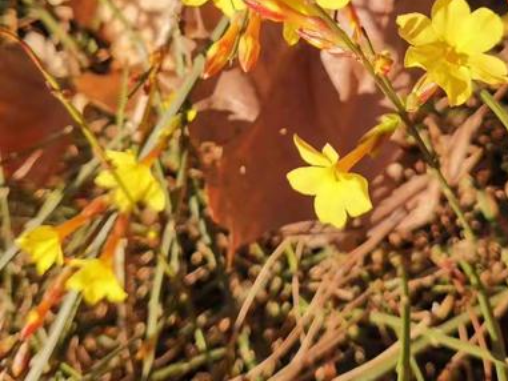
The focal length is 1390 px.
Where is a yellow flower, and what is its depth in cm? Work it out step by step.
Position in the image: (454, 45)
Edge pixels: (412, 12), (503, 83)
Size in the image = sqrt((503 - 412)**2 + (83 - 12)**2) = 115 px
Actual size ~ 2.5 cm
Depth = focal length * actual size / size in the image = 1390 * 2.5 / 115 = 30.2 cm
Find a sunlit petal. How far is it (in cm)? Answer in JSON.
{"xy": [310, 179], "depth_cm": 30.6}
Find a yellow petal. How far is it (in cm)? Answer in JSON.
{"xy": [451, 19], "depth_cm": 29.8}
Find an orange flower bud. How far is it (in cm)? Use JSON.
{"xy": [296, 21], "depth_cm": 30.6}
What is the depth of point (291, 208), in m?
0.39
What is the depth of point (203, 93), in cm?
38.6
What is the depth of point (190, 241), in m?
0.41
